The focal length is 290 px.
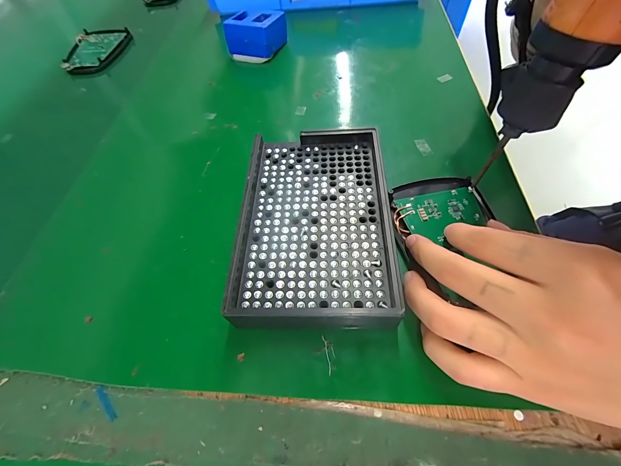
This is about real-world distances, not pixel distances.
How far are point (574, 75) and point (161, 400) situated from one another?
9.76 inches

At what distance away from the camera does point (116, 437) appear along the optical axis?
0.14 meters

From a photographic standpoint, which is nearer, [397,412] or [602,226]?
[397,412]

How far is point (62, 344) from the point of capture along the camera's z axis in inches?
24.17

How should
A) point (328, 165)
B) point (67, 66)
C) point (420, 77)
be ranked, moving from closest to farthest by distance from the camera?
point (328, 165)
point (420, 77)
point (67, 66)

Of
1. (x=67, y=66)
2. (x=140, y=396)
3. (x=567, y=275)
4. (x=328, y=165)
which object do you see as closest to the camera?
(x=567, y=275)

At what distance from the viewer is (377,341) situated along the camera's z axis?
0.15 metres

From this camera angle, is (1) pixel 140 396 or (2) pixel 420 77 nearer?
(1) pixel 140 396

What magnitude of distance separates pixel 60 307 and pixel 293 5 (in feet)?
2.38

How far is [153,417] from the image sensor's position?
142mm

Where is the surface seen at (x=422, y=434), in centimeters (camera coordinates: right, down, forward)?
(5.0, 9.1, 13.0)

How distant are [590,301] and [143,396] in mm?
198

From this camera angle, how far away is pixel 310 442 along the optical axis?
0.430 feet

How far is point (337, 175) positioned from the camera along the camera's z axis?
0.20 meters

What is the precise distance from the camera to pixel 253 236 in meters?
0.18

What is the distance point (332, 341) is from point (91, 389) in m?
0.13

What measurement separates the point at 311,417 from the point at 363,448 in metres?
0.03

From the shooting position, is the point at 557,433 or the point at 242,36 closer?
the point at 557,433

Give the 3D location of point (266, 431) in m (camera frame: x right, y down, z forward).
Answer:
(-0.021, 0.093, 0.135)

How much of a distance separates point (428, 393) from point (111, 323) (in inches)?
29.45

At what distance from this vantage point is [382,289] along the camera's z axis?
15.4 cm

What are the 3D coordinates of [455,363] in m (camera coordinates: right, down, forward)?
(0.063, 0.057, 0.126)

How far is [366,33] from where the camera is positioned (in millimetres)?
393
